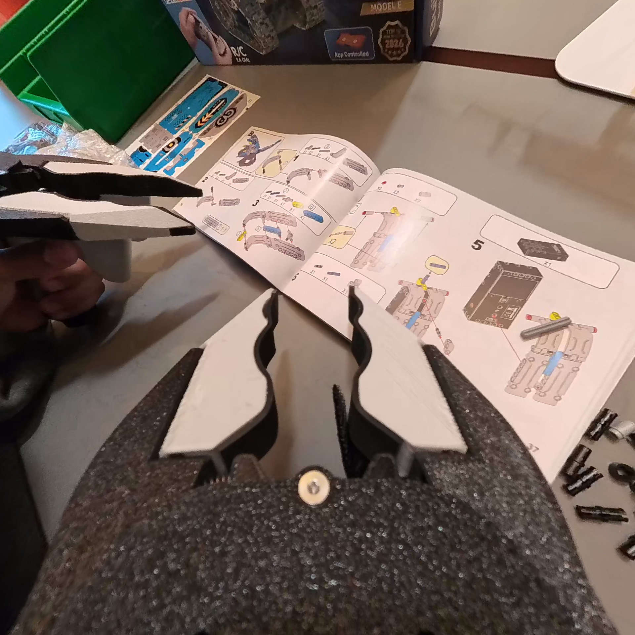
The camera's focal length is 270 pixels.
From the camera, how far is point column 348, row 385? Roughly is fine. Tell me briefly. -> About 17 centimeters from the camera.
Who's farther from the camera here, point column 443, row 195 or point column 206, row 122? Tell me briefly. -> Point column 206, row 122 lies farther out.
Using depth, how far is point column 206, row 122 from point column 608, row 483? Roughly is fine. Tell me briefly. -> About 46 centimeters apart.
